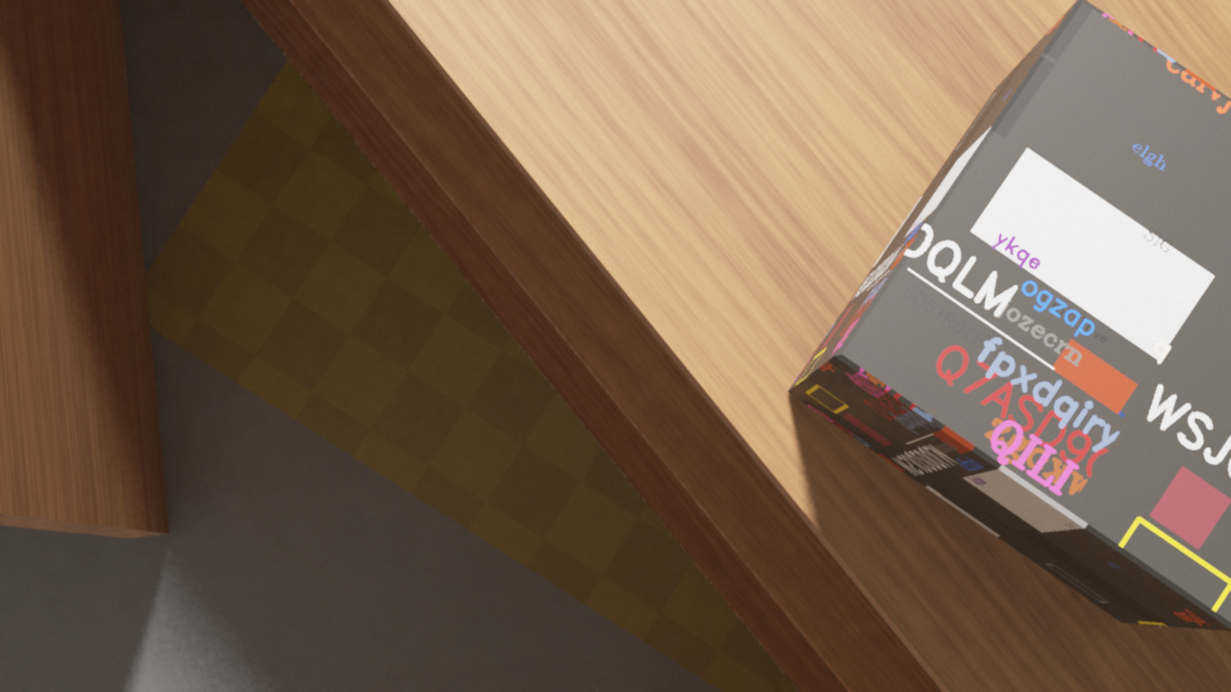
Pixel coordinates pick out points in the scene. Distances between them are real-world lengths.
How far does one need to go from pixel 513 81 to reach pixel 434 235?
1.308 ft

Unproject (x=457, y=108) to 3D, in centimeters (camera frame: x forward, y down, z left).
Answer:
(65.5, -6.5, 4.3)

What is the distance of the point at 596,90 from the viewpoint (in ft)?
1.495

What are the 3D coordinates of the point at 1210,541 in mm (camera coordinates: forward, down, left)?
(377, 31, -93)

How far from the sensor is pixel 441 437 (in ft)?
2.803

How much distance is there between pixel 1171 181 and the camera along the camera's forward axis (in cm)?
38.2

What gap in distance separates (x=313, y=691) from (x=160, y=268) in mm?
159

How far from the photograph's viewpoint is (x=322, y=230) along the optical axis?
860mm

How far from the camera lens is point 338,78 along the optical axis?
856mm

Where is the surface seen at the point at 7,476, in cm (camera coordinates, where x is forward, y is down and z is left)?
(59.3, 3.2, 14.9)

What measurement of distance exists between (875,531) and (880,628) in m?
0.201

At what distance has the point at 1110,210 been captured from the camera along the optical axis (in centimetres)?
38.1

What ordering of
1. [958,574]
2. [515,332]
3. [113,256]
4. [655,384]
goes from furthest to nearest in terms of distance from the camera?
1. [515,332]
2. [113,256]
3. [655,384]
4. [958,574]

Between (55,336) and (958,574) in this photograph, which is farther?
(55,336)

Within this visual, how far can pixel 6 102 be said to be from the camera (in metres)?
0.641

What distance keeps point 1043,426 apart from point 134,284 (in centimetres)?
50.6

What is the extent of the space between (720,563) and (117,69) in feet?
0.892

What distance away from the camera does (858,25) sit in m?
0.459

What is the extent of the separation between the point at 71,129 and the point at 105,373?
0.076 metres

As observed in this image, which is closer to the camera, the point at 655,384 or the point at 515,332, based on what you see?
the point at 655,384

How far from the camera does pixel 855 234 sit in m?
0.455

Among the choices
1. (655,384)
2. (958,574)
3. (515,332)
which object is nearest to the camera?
(958,574)

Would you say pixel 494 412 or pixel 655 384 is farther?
pixel 494 412
